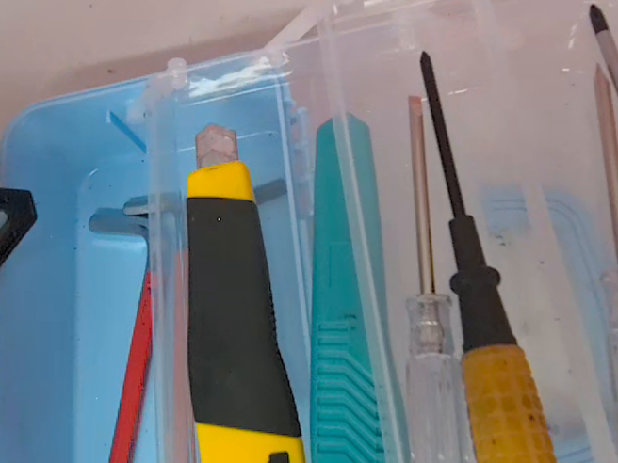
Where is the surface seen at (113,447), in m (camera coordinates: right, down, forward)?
(-0.103, 0.103, 0.335)

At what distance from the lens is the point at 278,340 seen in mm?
255

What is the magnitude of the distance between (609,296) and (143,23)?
0.33 meters

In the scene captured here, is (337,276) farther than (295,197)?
No

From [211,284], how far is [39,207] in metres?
0.14

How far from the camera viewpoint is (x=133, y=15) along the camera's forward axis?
0.42 metres

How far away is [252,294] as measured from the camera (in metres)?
0.26

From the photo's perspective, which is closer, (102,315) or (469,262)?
(469,262)

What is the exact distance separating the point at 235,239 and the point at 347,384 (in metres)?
0.07

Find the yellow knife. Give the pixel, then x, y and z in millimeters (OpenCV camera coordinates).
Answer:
(238,343), at (-29, 40, 250)

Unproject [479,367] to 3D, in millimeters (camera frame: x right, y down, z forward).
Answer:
(51, 38, 202)

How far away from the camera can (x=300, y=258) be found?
0.27 meters

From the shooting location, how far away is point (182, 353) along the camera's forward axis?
0.892ft

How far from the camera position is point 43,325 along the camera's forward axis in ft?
1.09

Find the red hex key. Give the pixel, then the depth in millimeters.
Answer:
(130,381), 341 millimeters

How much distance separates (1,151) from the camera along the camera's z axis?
32.0 centimetres

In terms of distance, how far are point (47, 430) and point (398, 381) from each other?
189 mm

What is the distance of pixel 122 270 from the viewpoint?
366 mm

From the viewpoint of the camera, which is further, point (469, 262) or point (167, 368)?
point (167, 368)
